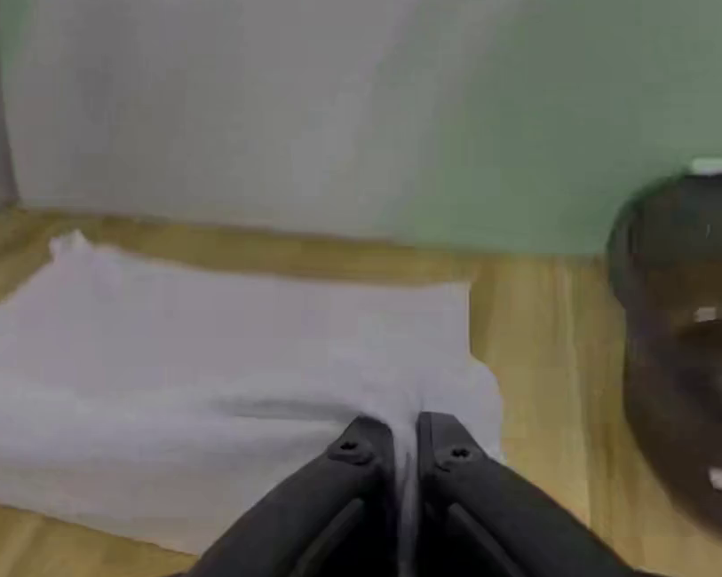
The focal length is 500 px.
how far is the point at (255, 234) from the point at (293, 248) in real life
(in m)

Just about 0.066m.

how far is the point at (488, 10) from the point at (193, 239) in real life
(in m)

Just about 0.451m.

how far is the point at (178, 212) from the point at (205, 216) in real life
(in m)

Just about 0.041m.

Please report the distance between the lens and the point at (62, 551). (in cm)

Somewhere near 28.3cm.

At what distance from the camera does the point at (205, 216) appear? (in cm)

About 64.2cm.

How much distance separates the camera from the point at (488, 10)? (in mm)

441mm or so.

